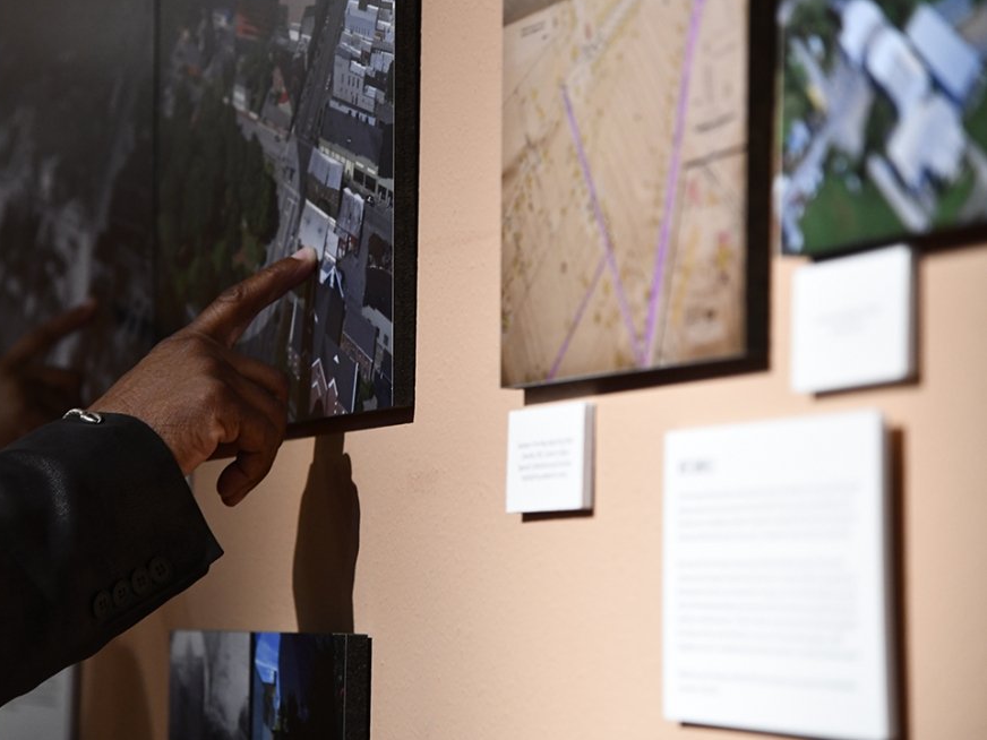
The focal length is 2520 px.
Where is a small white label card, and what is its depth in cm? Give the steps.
Pixel: (854, 320)
Edge pixels: (812, 392), (899, 246)
Span in the image = sqrt((899 - 812)^2 + (392 - 246)^2) = 170 px
Physical span: about 11.0 cm
Depth = focal length * physical span / span in the image = 2520 * 11.0 / 170 = 163.1 cm
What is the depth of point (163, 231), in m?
2.442
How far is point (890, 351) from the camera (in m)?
1.610
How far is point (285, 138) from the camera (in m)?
2.210
